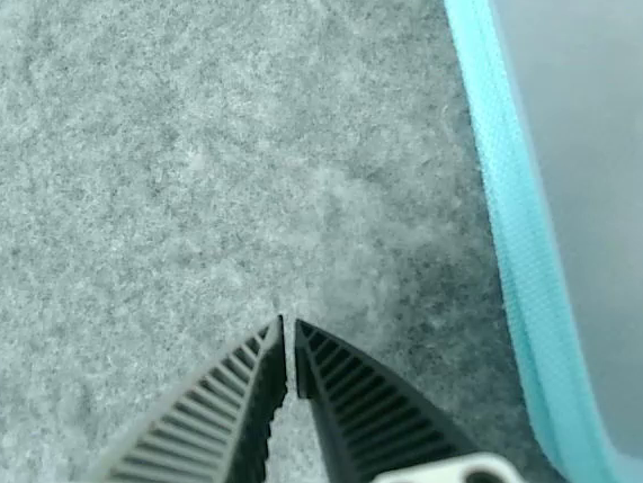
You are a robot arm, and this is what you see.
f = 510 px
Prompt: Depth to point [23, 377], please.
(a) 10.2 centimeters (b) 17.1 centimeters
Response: b

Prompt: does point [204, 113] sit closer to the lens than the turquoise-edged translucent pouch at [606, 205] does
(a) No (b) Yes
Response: a

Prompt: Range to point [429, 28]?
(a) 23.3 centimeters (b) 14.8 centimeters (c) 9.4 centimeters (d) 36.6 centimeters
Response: b

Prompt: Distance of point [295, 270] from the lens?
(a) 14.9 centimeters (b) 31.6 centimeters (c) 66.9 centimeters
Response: a

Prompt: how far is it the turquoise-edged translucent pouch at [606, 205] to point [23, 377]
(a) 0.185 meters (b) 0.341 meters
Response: a

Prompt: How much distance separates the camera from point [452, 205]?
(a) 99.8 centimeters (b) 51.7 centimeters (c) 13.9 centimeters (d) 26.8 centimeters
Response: c

